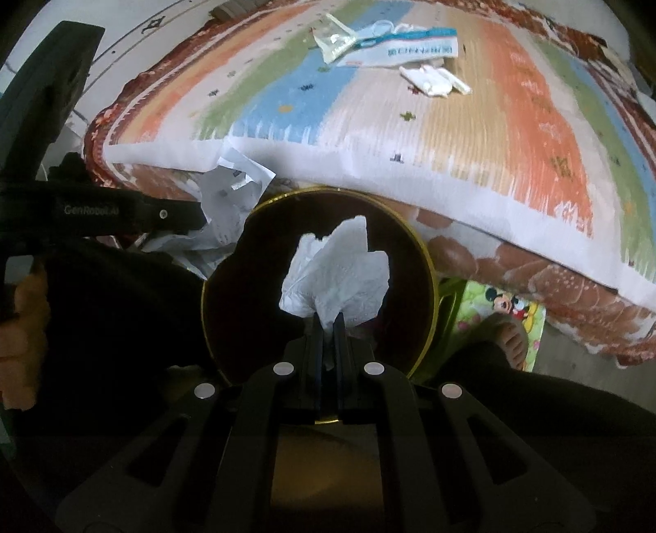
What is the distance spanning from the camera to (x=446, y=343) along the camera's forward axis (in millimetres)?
419

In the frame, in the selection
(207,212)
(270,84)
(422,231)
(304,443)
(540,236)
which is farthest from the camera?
(270,84)

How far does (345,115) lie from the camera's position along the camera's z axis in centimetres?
23.4

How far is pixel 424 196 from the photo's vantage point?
22.4 cm

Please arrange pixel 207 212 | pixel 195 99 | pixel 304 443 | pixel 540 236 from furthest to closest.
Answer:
pixel 195 99, pixel 304 443, pixel 540 236, pixel 207 212

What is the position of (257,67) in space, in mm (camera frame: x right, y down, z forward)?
(-121, -345, 344)

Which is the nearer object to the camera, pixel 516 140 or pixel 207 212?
pixel 207 212

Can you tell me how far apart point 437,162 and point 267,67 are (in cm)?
34.4

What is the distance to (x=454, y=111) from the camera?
21.1 cm

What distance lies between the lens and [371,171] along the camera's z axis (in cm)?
23.3

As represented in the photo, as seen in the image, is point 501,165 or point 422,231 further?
point 422,231

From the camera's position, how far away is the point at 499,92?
22.3cm

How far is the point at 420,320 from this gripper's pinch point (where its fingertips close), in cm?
13.4

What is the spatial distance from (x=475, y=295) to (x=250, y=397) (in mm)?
488

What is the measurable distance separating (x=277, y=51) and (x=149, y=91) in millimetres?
415

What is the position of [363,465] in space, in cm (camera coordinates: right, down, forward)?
(4.0, 21.3, 19.5)

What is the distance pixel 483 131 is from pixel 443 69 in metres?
0.131

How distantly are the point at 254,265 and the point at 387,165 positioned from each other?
0.673 ft

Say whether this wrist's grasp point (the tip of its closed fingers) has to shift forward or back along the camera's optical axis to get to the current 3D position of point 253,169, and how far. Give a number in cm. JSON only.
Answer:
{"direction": "forward", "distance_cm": 2.5}

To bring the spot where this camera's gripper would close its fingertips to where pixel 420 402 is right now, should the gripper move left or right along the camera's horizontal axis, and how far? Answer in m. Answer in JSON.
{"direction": "right", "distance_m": 0.027}

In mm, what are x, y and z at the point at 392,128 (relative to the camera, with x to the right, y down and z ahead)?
(66, -127, 217)

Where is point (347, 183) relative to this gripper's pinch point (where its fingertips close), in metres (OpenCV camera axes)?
(0.022, -0.115, 0.122)

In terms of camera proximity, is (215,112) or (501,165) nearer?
(501,165)

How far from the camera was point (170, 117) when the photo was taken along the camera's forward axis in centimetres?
34.0

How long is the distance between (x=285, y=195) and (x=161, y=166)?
10.87 inches

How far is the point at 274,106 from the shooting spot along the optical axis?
0.270m

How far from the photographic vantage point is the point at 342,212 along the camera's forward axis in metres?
0.289
